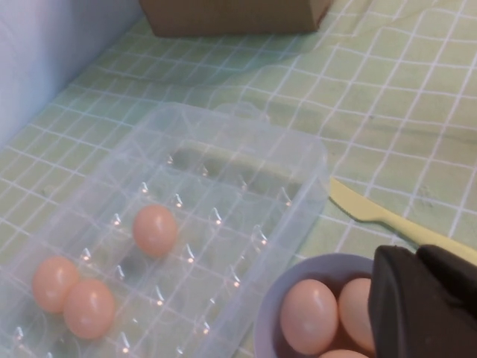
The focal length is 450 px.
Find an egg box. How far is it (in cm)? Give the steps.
Position in the image: (246, 142)
Endpoints: (39, 230), (310, 230)
Size in pixels = 310 - 39 = 271 px
True size ≈ 27.0 cm
Depth = focal length · true size / size in pixels = 450 · 27.0 / 271 = 44.8 cm
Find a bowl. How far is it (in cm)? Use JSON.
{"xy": [320, 262], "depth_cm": 34.5}
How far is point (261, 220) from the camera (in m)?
0.439
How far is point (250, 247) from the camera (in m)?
0.423
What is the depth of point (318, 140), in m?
0.423
